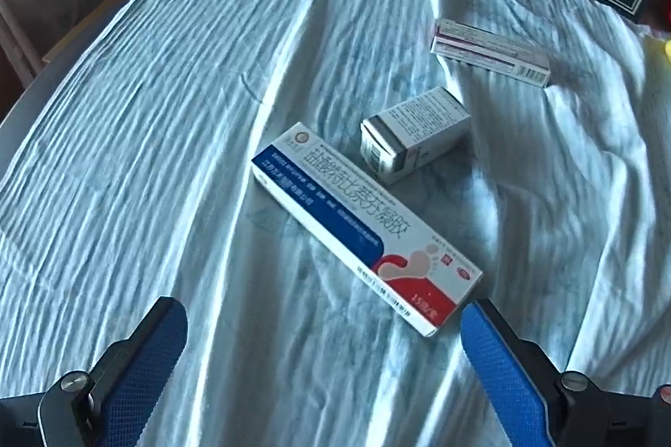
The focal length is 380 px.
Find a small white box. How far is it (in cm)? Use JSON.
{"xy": [400, 257], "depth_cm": 17.6}
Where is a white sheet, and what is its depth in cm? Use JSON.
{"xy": [313, 439], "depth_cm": 15.5}
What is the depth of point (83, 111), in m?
0.257
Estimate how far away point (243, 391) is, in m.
0.166
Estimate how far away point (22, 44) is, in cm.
80.0
